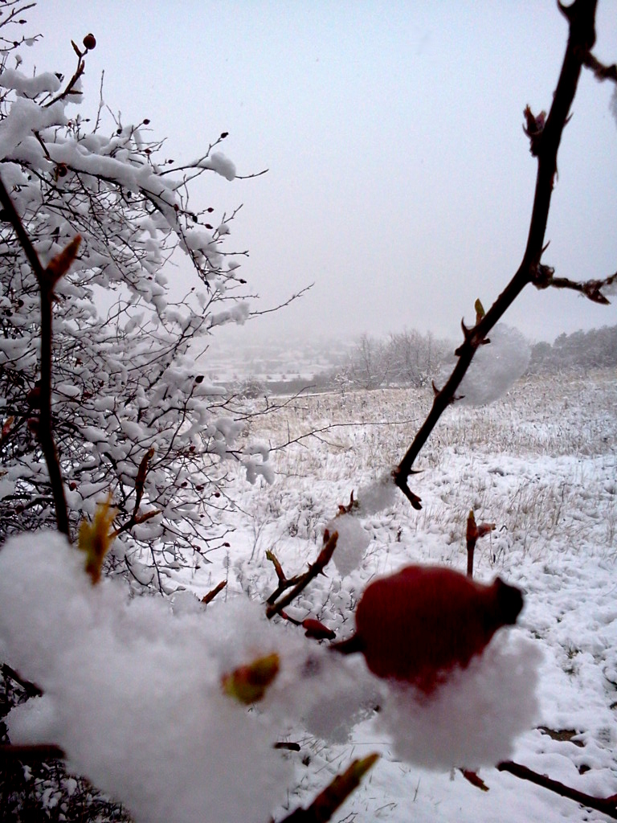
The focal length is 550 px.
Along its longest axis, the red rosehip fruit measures 0.02 m.
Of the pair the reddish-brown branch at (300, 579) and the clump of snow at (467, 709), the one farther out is the reddish-brown branch.
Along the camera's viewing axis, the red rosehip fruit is 0.06 m out.
